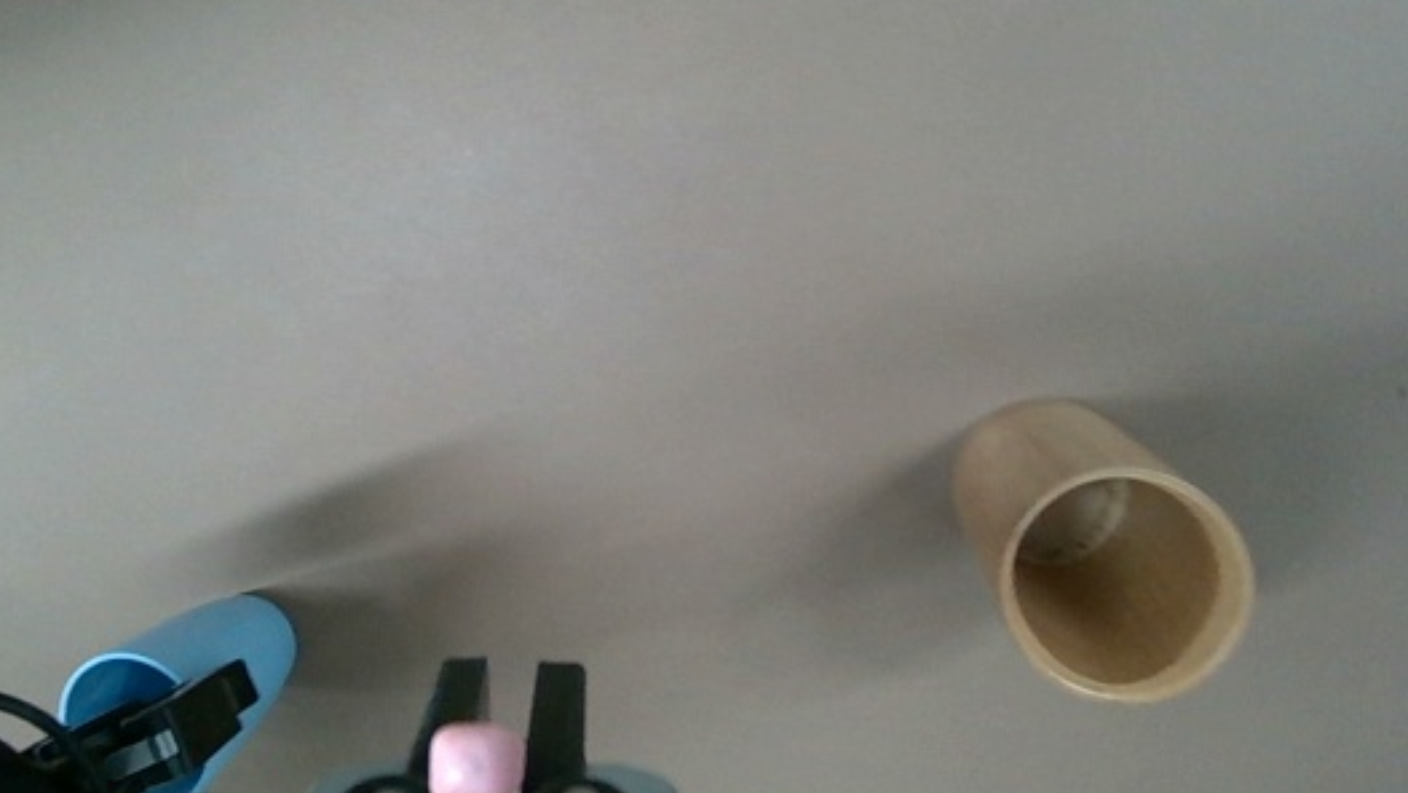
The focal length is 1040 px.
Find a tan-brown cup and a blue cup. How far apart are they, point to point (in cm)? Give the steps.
Tan-brown cup: pixel (1117, 566), depth ≈ 44.9 cm
Blue cup: pixel (188, 646), depth ≈ 48.7 cm
Gap in the image plane ≈ 42.2 cm
Depth gap = 48.7 - 44.9 = 3.8 cm
Straight-line distance = √(gap in the image plane² + depth gap²) = √(42.2² + 3.8²) = 42.4 cm
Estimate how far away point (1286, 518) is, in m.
0.457
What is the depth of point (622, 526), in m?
0.524
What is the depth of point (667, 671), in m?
0.532
